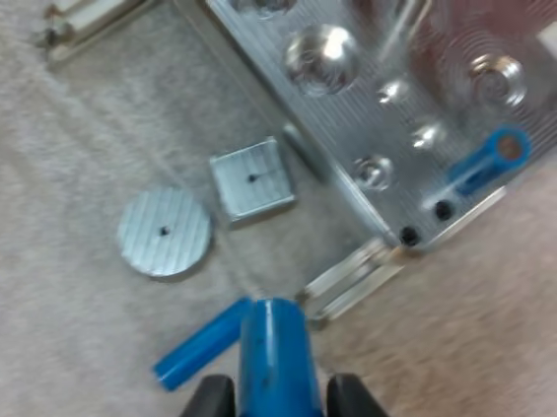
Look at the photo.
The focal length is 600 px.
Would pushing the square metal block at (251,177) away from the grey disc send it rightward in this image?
yes
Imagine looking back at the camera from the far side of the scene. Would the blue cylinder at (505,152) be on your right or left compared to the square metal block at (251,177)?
left
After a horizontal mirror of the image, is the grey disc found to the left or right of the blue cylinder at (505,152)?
right
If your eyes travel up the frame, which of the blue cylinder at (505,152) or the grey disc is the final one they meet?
the blue cylinder
